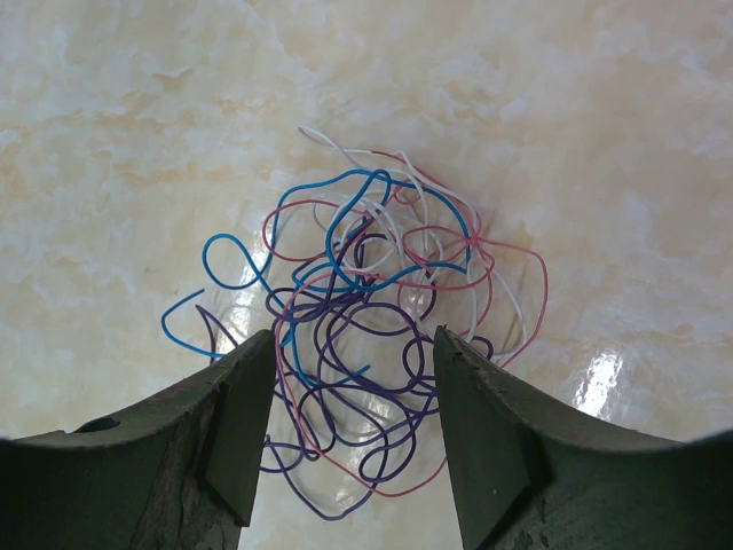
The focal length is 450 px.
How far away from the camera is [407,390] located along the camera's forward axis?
19.1cm

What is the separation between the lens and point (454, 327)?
21.2 cm

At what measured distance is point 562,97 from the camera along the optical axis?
20.6 centimetres

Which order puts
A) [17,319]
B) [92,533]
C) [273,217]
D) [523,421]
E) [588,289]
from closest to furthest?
[92,533] → [523,421] → [588,289] → [273,217] → [17,319]

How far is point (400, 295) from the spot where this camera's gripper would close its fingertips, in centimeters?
7.4

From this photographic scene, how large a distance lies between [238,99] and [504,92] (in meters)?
0.14

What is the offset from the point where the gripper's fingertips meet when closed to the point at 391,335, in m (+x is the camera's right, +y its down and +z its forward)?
(0.016, 0.007, 0.070)

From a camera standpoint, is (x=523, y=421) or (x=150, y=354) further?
(x=150, y=354)

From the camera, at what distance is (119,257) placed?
0.26 meters

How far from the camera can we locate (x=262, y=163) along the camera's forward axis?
0.24m

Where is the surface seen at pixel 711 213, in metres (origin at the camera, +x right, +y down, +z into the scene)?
(0.146, -0.028, 0.188)

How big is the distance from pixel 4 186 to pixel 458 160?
29.0 centimetres

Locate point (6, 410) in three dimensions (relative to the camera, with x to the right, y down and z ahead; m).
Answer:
(-0.226, 0.083, 0.278)

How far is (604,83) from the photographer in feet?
0.66

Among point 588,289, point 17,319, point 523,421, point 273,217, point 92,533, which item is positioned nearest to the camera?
point 92,533

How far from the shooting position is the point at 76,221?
273 millimetres

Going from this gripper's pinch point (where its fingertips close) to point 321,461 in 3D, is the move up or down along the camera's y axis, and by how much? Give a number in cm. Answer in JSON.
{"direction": "down", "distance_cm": 7.2}

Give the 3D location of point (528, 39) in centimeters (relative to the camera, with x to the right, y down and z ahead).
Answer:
(7.7, -11.4, 21.1)

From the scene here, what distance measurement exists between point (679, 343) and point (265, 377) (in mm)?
173

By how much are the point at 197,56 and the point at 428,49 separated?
0.13 m

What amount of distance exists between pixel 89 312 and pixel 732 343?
328mm

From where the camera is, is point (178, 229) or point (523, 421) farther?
point (178, 229)

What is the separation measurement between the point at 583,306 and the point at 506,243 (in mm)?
44

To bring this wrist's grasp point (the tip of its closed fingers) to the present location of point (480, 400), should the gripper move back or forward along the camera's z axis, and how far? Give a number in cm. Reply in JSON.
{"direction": "back", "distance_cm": 5.6}

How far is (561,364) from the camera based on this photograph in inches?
7.86

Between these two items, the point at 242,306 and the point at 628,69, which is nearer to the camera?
the point at 628,69

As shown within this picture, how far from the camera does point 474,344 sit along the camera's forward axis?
0.687 feet
